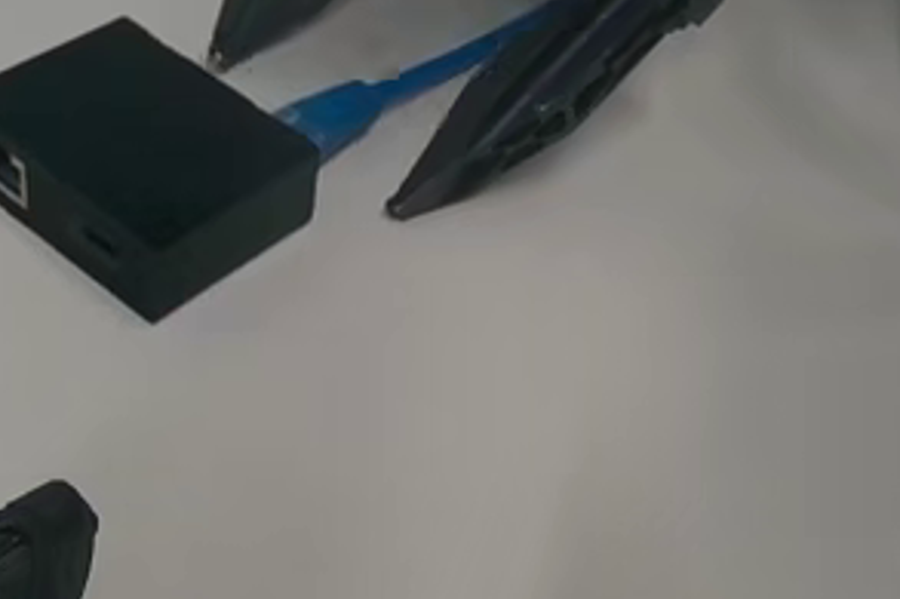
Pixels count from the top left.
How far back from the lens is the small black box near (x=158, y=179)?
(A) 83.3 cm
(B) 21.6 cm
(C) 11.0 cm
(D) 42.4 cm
(B) 21.6 cm
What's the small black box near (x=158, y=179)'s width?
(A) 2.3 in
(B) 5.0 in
(A) 2.3 in
